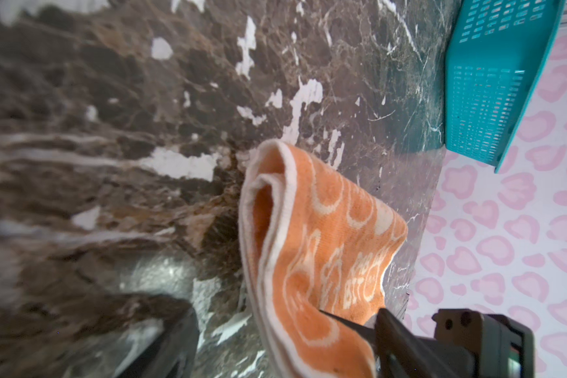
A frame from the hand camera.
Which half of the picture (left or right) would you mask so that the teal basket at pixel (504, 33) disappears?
Right
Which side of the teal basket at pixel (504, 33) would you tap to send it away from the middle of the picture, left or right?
Left
